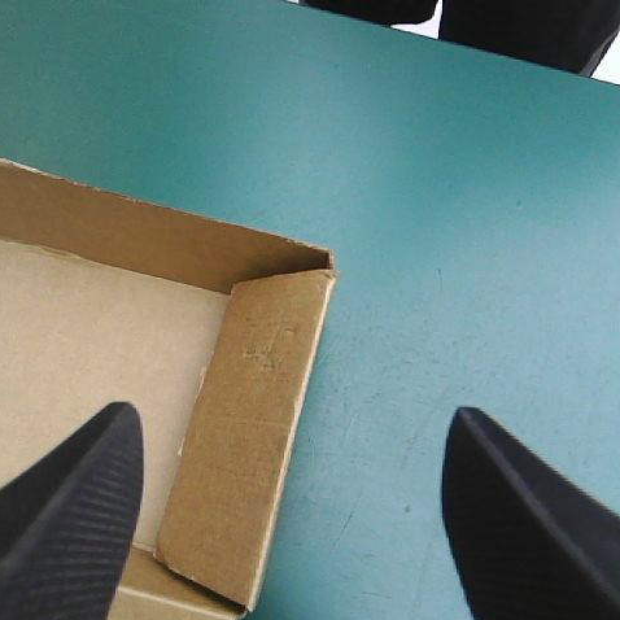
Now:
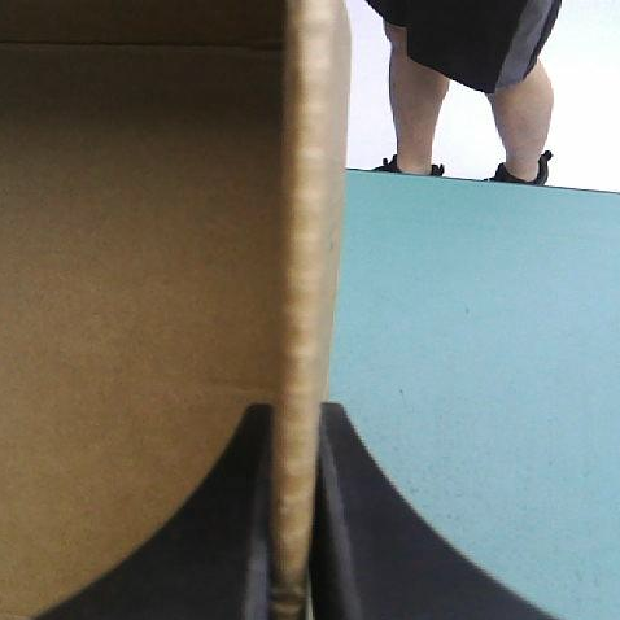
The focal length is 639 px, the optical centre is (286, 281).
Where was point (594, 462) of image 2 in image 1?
[593, 353]
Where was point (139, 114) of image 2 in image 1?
out of view
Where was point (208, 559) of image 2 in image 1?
on the gripper
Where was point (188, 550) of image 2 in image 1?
on the gripper
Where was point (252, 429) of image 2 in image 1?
on the gripper
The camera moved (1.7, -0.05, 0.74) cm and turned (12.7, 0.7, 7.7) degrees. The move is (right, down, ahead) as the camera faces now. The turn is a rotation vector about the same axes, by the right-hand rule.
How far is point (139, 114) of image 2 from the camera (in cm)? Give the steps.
Same point in image 1: out of view, so can't triangulate
Estimated depth ≈ 18.0 cm
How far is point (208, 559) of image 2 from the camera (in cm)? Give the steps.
Same point in image 1: it moves with the camera, so can't triangulate
Estimated depth ≈ 7.0 cm
